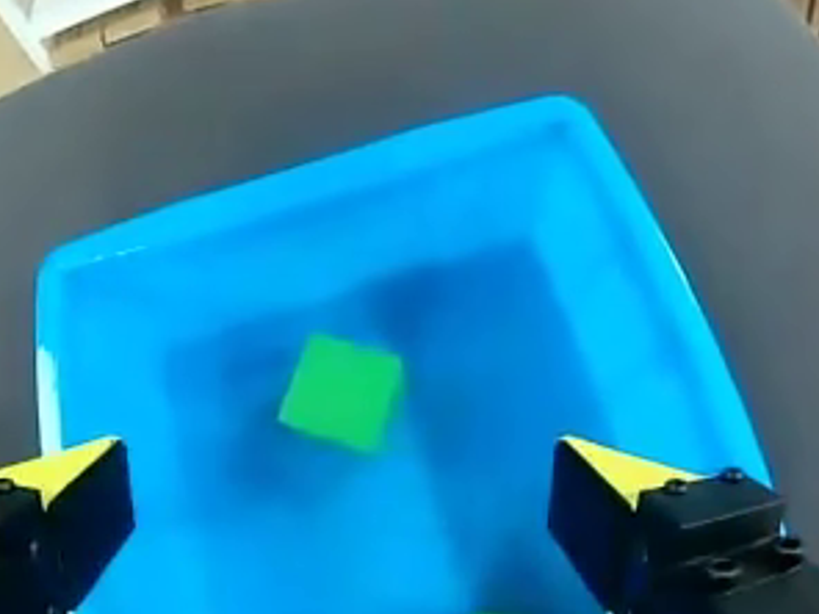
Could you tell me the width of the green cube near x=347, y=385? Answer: 0.031 m.
